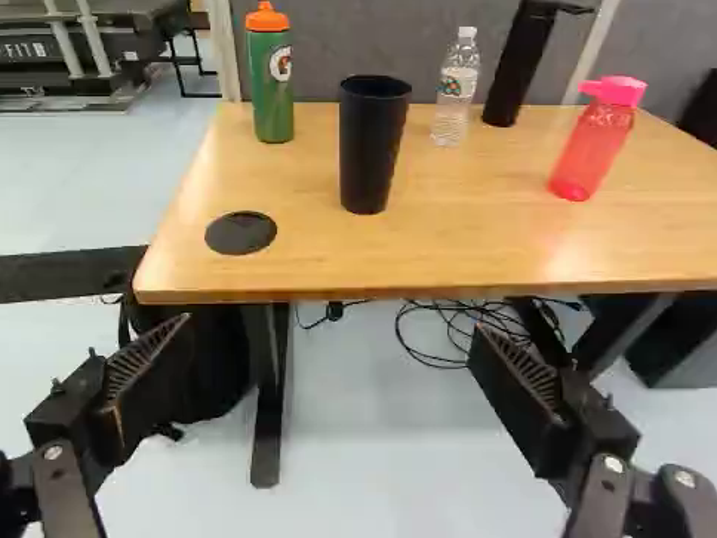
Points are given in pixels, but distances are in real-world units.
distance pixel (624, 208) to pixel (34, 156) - 2853 mm
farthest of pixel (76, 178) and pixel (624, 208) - pixel (76, 178)
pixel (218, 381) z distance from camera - 896 mm
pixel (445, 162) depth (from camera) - 666 mm
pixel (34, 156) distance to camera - 1965 mm
